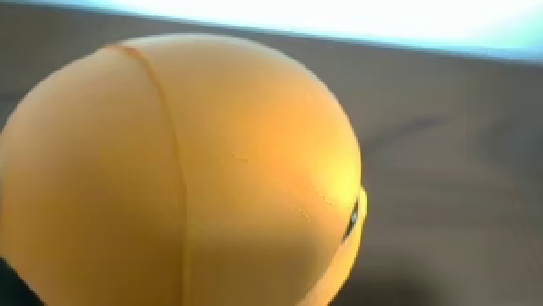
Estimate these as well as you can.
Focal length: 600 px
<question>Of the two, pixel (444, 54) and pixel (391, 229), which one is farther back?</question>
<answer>Pixel (444, 54).</answer>
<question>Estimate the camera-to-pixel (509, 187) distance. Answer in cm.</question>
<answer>56 centimetres.</answer>
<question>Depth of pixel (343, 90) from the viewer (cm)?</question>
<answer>50 centimetres.</answer>
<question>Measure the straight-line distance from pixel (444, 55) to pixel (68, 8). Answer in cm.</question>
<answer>34 centimetres.</answer>
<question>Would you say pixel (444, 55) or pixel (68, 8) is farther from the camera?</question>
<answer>Pixel (444, 55).</answer>
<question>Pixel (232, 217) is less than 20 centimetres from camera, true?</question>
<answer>Yes.</answer>
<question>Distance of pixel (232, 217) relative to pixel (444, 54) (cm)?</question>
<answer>53 centimetres.</answer>
